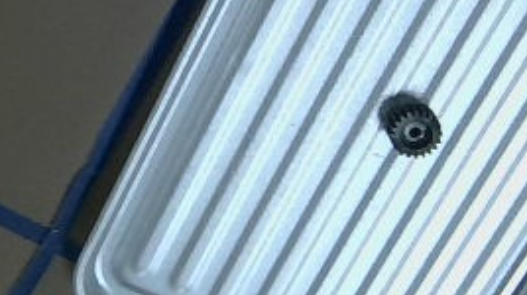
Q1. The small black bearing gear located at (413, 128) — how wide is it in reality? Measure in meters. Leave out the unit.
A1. 0.021

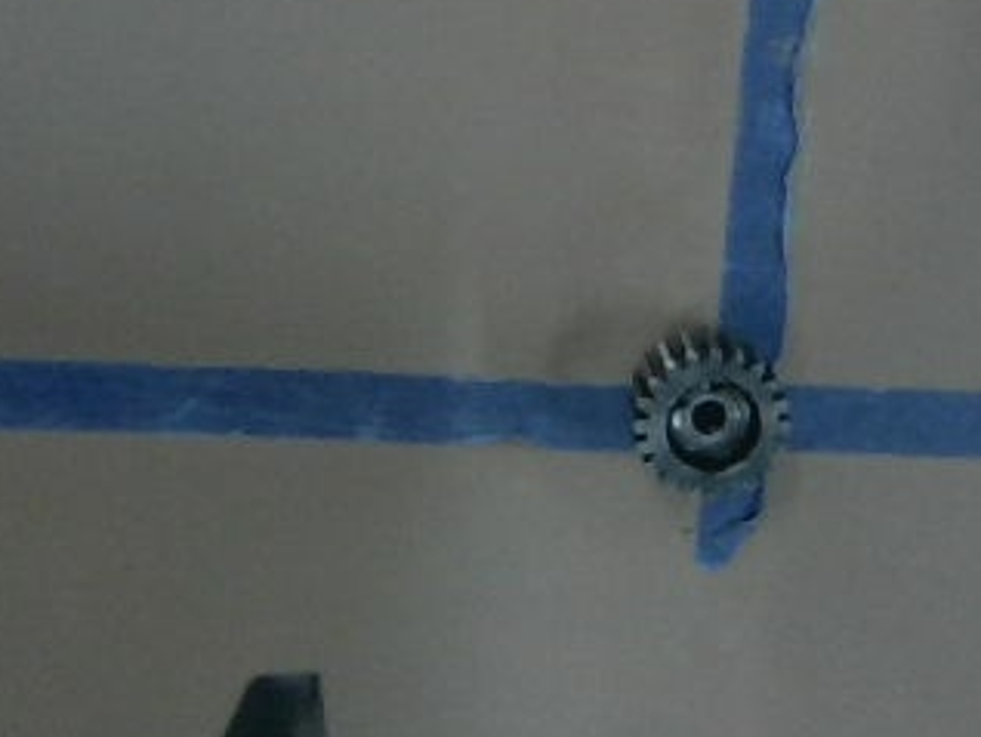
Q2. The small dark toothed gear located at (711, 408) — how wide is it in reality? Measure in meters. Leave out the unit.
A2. 0.021

